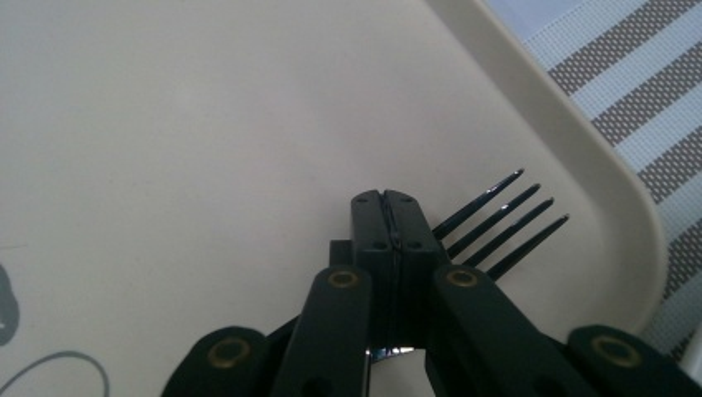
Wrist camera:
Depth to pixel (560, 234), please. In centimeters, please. From the viewpoint of this photo, pixel (560, 234) is 11.3 centimeters away.
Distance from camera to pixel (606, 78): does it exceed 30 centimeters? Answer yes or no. no
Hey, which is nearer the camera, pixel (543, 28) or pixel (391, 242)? Of the two, pixel (543, 28) and pixel (391, 242), the one nearest the camera is pixel (391, 242).
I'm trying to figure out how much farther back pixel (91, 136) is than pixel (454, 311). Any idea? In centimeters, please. The depth of pixel (91, 136) minus the depth of pixel (454, 311) comes out to 6.1 centimeters.
